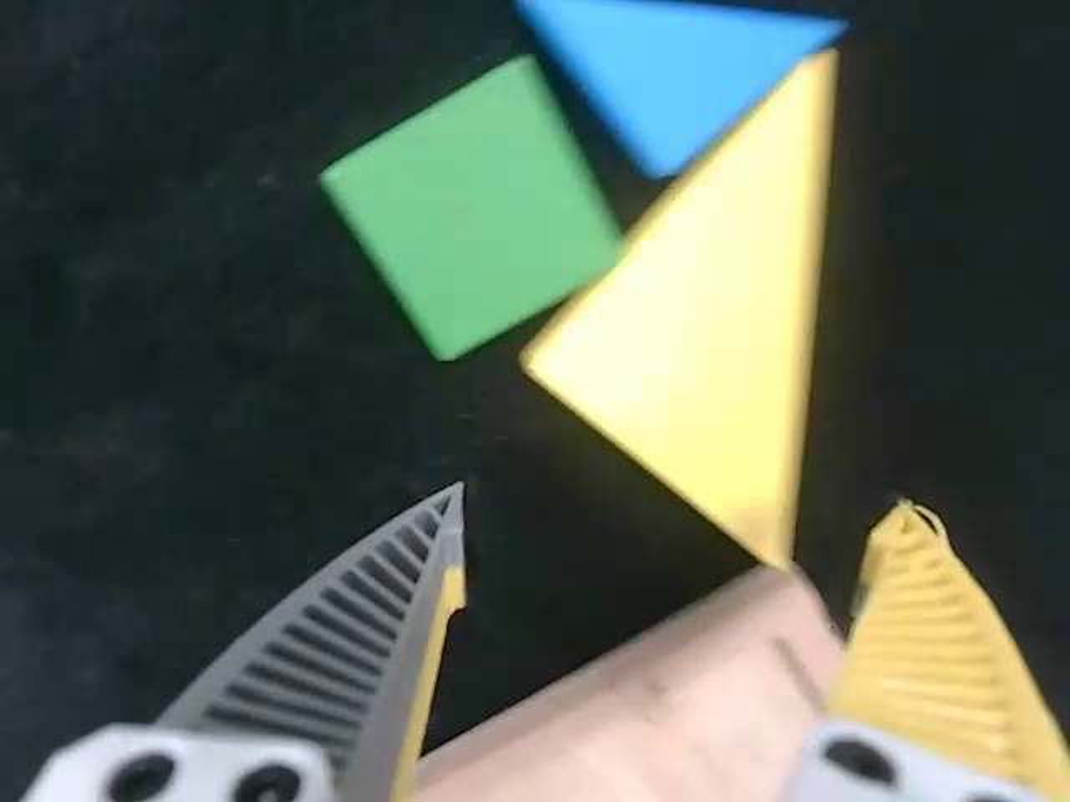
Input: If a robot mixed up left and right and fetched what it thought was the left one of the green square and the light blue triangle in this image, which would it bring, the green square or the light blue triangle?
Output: The light blue triangle.
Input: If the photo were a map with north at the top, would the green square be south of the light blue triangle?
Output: Yes.
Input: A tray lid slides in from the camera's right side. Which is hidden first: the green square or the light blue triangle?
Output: The light blue triangle.
